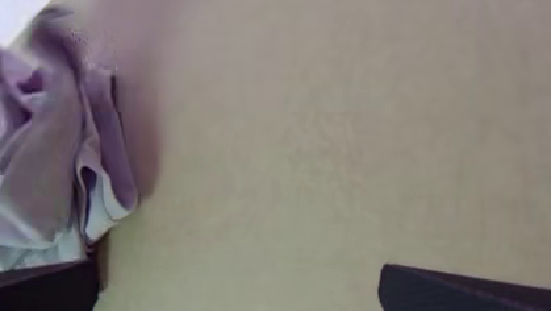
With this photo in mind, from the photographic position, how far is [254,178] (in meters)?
0.288

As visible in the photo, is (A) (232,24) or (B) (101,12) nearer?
(A) (232,24)

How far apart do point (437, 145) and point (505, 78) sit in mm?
53

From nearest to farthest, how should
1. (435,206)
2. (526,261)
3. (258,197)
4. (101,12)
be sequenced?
(526,261), (435,206), (258,197), (101,12)

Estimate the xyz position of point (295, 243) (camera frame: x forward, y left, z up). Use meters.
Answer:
(0.267, -0.012, -0.052)

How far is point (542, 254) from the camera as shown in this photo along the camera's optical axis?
0.639ft

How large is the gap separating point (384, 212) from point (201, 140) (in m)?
0.139

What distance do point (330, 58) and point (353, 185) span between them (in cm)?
7.8

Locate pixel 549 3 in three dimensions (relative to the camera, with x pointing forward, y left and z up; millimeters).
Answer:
(206, -152, 83)

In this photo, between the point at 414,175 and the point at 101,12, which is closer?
the point at 414,175

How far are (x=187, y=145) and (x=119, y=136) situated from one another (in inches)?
2.79

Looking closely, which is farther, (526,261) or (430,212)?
(430,212)

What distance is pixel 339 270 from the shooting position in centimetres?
25.0

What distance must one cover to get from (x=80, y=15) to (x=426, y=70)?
357mm

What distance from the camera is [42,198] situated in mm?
320

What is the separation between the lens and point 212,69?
31.9 centimetres

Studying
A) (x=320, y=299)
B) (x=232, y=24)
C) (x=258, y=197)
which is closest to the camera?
(x=320, y=299)

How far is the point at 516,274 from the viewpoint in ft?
0.657

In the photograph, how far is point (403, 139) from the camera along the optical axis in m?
0.243

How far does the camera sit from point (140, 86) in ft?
1.173

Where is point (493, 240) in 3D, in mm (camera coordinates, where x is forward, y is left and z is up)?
(209, -112, -43)

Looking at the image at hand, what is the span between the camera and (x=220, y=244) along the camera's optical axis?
0.966 ft

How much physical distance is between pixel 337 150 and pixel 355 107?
27 mm
